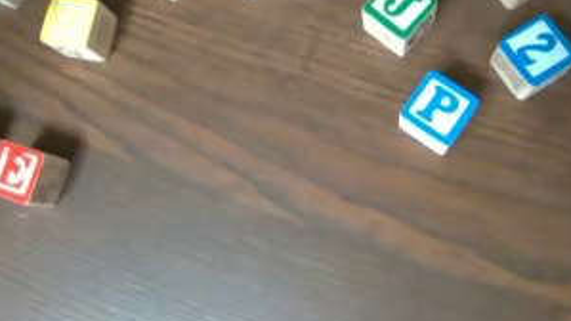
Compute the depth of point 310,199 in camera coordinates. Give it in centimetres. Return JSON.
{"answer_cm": 35.0}
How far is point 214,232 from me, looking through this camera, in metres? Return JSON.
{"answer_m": 0.356}
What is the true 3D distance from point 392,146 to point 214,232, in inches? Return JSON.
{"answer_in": 4.4}
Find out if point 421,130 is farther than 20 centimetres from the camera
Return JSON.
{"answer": true}
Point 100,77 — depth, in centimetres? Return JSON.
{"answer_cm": 38.0}
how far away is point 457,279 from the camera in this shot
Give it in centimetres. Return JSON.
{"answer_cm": 33.2}
